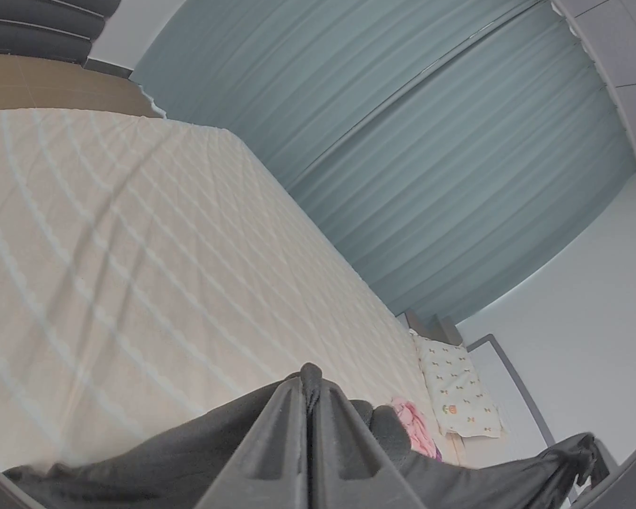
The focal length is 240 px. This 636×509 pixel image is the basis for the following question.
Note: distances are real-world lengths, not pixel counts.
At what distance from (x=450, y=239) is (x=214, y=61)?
2100mm

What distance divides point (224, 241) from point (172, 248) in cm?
16.7

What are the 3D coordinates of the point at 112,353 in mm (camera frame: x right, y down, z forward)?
(-267, 130, 244)

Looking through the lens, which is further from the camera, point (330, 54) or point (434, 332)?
point (434, 332)

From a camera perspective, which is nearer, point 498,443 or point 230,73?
point 498,443

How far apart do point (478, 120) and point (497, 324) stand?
1.383 metres

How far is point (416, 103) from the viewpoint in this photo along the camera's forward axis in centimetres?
132.2

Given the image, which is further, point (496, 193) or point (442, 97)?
point (496, 193)

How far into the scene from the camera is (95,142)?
394 mm

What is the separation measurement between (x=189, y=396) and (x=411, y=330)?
60.13 inches

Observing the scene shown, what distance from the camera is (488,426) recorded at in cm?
90.0

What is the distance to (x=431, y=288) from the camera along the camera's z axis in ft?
5.750

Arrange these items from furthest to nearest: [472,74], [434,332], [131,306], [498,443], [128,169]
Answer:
[434,332] > [472,74] > [498,443] > [128,169] > [131,306]

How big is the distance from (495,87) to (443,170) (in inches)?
27.14

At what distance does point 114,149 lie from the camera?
0.439 m

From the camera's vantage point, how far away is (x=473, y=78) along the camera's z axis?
3.918 feet

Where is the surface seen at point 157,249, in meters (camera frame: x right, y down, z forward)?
(-0.304, -0.010, 0.410)

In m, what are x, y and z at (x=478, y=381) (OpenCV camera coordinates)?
(0.932, 0.727, 1.168)

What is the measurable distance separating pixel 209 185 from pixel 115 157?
0.301 m

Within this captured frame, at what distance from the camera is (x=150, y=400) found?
0.820 feet

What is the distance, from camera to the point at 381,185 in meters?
1.536

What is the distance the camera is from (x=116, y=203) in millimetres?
380

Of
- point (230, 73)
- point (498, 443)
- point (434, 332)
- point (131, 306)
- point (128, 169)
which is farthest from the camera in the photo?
point (434, 332)
